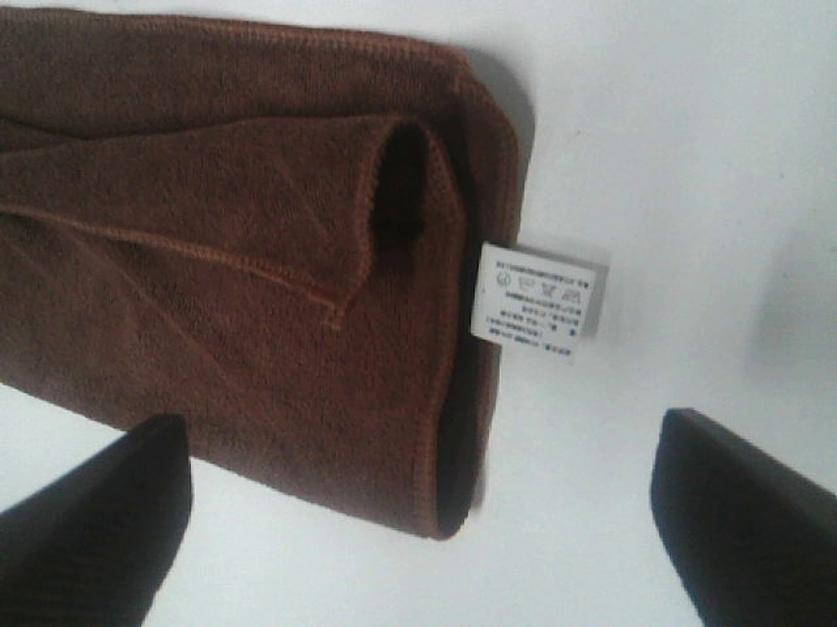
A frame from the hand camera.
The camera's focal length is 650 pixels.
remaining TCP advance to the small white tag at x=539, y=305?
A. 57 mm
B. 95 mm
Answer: A. 57 mm
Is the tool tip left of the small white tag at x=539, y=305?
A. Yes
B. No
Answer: A. Yes
